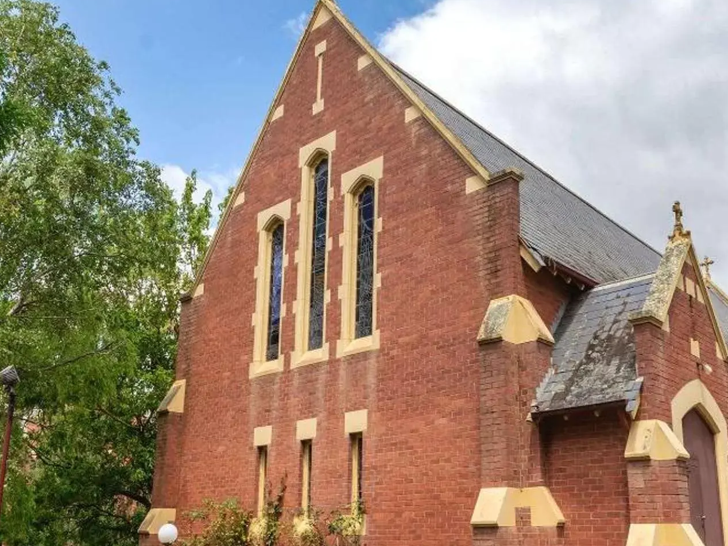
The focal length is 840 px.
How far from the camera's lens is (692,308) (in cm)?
1612

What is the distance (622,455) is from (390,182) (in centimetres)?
738

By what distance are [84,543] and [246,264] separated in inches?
477

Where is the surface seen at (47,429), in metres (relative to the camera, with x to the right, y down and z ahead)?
(-8.49, 4.20, 24.07)

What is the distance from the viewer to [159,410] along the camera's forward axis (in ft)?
72.7

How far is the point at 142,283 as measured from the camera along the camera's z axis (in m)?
30.2

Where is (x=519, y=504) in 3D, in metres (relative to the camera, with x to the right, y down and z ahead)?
(2.63, 3.84, 14.01)

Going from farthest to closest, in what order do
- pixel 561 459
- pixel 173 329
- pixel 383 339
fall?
pixel 173 329
pixel 383 339
pixel 561 459

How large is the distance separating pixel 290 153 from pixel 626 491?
11.5 meters

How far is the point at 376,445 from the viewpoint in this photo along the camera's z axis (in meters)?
16.6

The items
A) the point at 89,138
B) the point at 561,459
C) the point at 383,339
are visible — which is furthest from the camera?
the point at 89,138

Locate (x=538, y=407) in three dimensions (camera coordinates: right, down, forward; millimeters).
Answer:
(3061, 2318, 14472)

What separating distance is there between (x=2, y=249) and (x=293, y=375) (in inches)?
266

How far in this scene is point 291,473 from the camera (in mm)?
18409

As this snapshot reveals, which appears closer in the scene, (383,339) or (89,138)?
(383,339)

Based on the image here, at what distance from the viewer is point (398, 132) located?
17.9m

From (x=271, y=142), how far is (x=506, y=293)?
8925 millimetres

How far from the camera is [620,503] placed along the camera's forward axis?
44.7 ft

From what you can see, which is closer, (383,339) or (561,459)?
(561,459)

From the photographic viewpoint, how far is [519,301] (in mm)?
14961

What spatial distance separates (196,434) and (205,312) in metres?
3.09

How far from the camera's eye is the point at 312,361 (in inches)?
732

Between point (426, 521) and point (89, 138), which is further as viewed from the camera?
point (89, 138)
